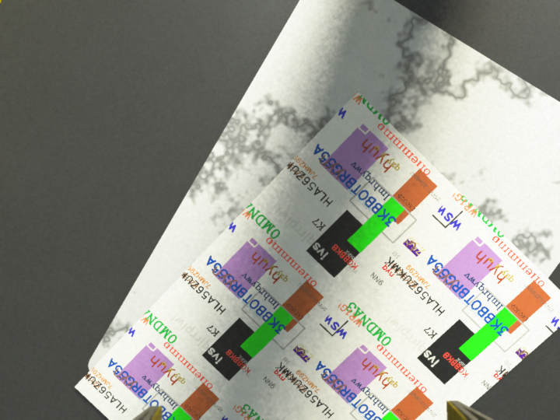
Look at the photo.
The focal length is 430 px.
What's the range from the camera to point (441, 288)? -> approx. 295 mm
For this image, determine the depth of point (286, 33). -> approx. 286 mm
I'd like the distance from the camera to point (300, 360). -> approx. 307 mm
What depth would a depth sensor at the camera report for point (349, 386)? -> approx. 307 mm
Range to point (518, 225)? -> approx. 288 mm
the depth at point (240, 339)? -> approx. 309 mm
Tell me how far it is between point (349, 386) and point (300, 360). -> approx. 40 mm
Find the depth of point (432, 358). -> approx. 301 mm
